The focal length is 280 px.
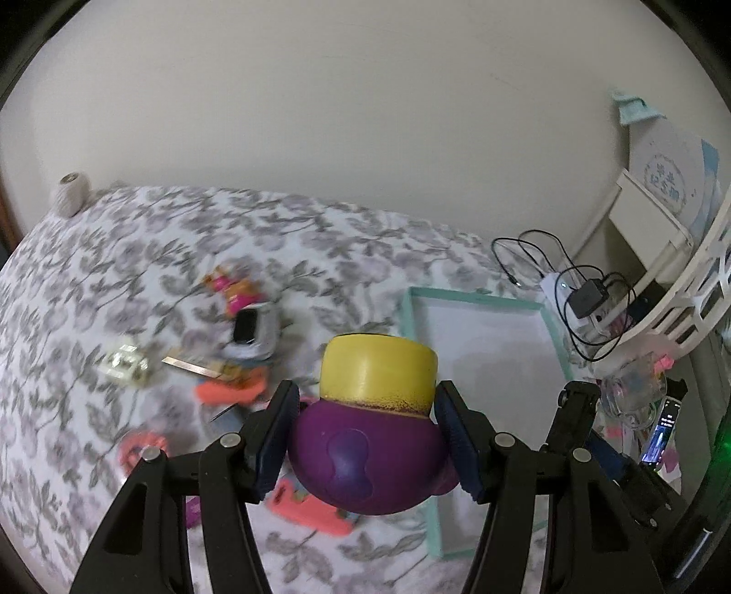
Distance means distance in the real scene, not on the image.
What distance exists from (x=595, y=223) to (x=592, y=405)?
0.523m

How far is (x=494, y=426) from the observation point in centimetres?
26.4

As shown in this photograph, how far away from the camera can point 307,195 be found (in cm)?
47.6

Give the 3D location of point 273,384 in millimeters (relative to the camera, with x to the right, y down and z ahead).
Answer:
(-86, 67, 254)

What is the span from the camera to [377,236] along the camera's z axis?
418mm

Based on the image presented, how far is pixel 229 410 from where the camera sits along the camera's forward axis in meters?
0.190

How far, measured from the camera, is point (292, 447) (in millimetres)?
87

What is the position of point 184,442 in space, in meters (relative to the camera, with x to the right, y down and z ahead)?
(-0.163, 0.116, 0.197)

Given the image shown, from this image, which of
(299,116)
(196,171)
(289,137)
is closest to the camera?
(299,116)

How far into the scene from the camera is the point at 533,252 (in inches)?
19.46

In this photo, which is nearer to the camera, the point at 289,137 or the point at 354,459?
the point at 354,459

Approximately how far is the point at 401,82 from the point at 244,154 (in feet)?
0.973

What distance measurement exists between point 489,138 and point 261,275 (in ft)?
1.397

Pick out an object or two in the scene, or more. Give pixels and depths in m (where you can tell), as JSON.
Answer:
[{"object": "teal-rimmed white tray", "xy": [554, 340], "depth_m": 0.330}, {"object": "yarn ball", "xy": [69, 196]}, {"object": "smartwatch", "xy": [250, 331], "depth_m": 0.237}]

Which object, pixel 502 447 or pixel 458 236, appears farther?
pixel 458 236

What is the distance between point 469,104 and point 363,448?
48.8 cm

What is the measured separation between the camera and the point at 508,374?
307mm

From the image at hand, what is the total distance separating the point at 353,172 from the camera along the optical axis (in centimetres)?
44.5
